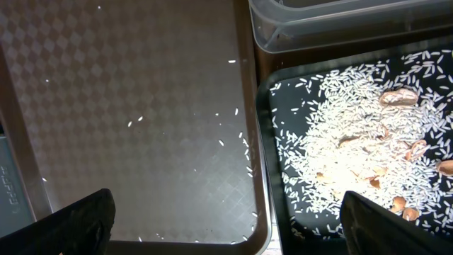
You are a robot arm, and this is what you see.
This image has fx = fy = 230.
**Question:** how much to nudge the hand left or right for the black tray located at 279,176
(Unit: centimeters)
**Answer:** right by 5.3 cm

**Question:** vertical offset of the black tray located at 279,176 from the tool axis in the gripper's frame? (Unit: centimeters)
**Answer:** down by 6.8 cm

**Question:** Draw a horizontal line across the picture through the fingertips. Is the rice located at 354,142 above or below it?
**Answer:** above

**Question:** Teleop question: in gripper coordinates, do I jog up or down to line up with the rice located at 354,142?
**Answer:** down

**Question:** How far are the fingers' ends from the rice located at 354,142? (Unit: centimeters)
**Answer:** about 16.1 cm

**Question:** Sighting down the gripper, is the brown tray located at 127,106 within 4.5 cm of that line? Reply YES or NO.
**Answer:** NO

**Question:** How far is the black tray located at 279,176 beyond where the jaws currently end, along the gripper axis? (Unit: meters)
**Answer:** about 0.114 m

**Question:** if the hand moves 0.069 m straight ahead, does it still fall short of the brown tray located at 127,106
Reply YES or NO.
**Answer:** YES

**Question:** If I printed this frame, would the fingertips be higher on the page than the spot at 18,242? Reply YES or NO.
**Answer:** YES

